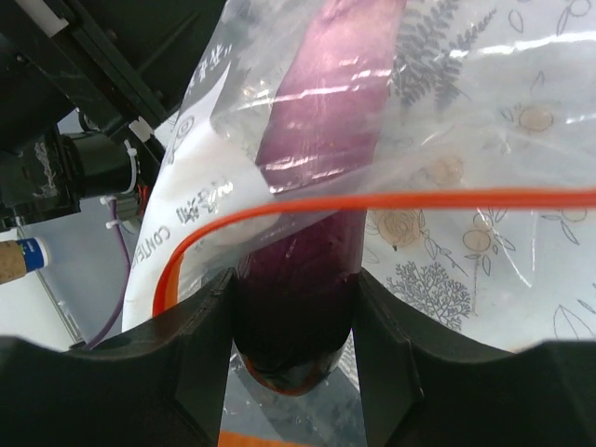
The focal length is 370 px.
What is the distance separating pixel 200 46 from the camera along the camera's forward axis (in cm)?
17.1

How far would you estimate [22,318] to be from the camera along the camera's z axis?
73.7 cm

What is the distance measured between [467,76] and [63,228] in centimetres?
62.7

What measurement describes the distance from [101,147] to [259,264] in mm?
286

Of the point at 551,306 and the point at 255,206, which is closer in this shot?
the point at 255,206

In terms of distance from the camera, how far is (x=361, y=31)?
117 mm

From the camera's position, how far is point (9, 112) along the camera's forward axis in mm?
136

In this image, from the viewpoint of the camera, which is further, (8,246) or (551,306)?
(8,246)

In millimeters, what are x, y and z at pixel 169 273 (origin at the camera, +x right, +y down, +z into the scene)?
(-42, 15, 120)

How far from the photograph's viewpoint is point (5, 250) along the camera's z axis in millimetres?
646

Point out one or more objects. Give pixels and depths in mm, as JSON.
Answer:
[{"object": "zip-top bag", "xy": [484, 130], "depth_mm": 168}]

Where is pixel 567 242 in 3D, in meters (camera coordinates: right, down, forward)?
(0.118, 0.007, 0.158)

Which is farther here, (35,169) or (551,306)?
(35,169)

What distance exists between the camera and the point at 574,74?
0.143 m

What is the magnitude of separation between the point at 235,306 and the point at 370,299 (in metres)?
0.048

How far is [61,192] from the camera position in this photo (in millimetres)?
295

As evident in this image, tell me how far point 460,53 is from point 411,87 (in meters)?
0.026

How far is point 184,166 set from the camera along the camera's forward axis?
0.119m
